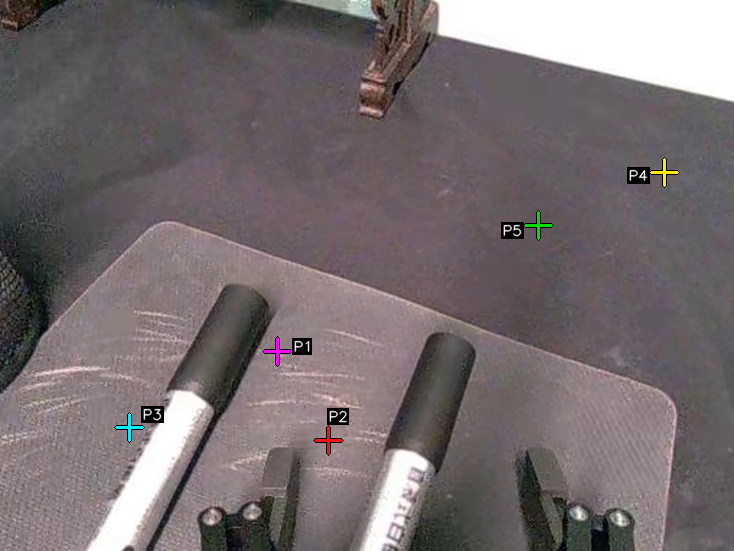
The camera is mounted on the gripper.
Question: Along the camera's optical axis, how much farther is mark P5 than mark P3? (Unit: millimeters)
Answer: 61 millimetres

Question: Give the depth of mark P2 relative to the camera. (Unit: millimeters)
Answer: 194 millimetres

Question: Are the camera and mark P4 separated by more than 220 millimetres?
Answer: Yes

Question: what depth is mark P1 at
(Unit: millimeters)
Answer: 217 millimetres

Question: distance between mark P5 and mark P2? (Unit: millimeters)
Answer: 138 millimetres

